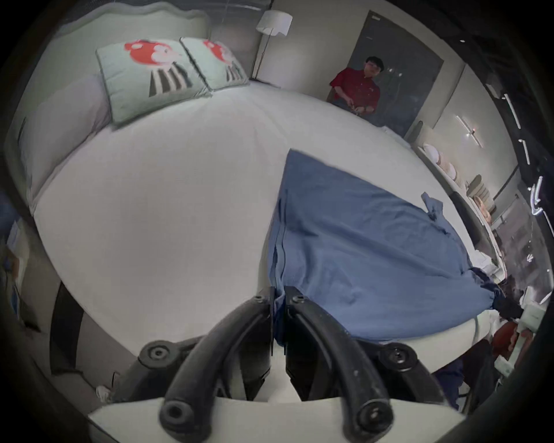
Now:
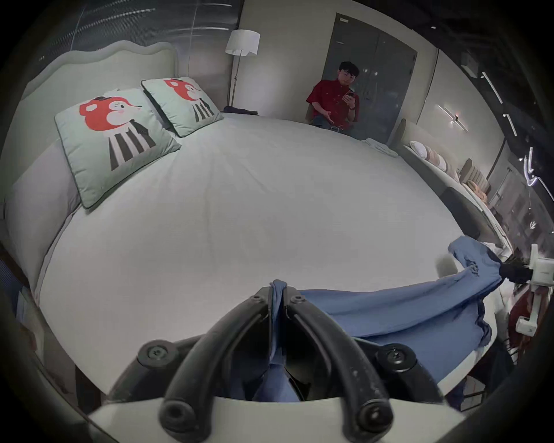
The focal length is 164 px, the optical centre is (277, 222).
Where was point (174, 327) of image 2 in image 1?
[195, 199]
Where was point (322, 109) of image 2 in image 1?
[344, 94]
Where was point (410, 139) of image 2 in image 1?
[424, 141]
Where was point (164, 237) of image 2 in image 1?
[199, 140]
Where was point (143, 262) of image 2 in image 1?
[174, 154]
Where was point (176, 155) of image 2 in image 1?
[207, 101]
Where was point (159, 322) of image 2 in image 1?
[179, 194]
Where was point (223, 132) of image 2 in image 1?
[251, 92]
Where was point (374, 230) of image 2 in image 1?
[384, 179]
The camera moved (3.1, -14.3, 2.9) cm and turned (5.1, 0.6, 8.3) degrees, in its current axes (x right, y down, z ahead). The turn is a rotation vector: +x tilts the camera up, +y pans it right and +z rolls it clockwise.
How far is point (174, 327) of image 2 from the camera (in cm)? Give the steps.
Match in image 1: (195, 199)
Lens distortion: too large to triangulate
Depth ≈ 16.9 cm
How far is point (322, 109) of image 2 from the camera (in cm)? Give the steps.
Match in image 1: (344, 94)
Lens distortion: too large to triangulate
Depth ≈ 125.4 cm
